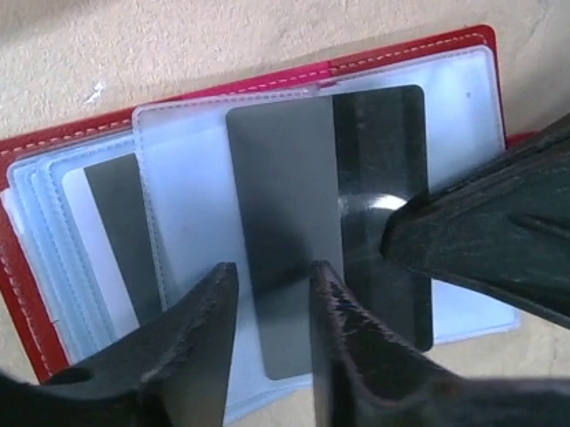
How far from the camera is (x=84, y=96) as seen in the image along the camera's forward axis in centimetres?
13.9

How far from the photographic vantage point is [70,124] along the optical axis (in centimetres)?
13.9

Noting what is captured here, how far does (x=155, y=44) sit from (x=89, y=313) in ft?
0.239

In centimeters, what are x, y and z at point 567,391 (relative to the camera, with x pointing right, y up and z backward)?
(1.8, -1.1, -3.3)

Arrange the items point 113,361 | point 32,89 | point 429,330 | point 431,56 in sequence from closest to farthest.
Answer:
point 113,361 → point 32,89 → point 431,56 → point 429,330

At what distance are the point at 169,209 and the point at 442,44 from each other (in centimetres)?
10.1

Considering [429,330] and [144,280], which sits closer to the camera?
[144,280]

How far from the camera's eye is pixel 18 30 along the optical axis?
0.425ft

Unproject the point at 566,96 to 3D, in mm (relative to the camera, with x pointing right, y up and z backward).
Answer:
(105, 43, -192)

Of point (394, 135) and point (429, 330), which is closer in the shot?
point (394, 135)

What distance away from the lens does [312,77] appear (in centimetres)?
15.3

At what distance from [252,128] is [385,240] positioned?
0.052m

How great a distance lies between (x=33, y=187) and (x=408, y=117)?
10.1cm

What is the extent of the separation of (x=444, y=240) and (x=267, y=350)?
6.1 centimetres

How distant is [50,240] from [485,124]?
126 mm

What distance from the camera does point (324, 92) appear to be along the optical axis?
0.472 feet

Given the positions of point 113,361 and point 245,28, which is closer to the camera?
point 113,361

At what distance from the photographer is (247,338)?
157mm

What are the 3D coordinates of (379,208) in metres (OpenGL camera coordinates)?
(0.028, 0.002, -0.157)

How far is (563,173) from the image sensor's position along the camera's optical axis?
13.2 cm

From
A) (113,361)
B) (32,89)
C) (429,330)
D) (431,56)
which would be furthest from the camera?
(429,330)

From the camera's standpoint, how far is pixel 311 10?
152 mm

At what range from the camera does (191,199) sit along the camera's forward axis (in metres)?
0.138
